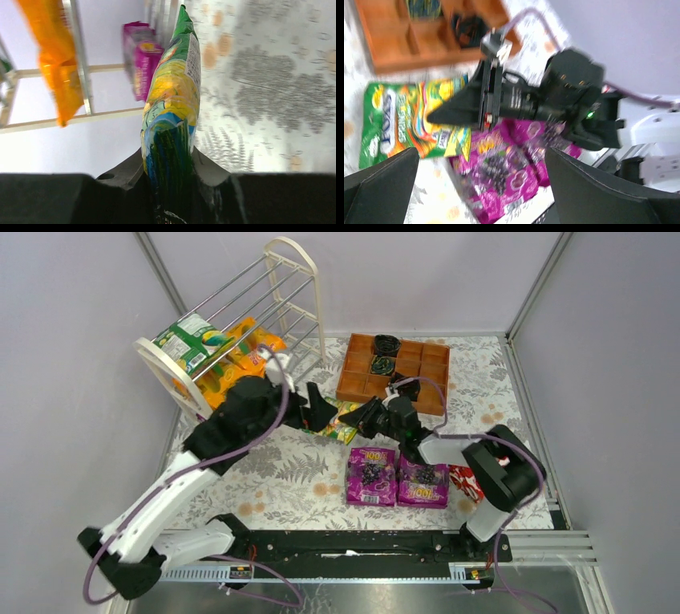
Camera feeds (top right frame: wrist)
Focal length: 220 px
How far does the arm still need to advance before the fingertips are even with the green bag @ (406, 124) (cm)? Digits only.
11.7
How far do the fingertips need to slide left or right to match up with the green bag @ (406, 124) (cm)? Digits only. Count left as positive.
+11.2
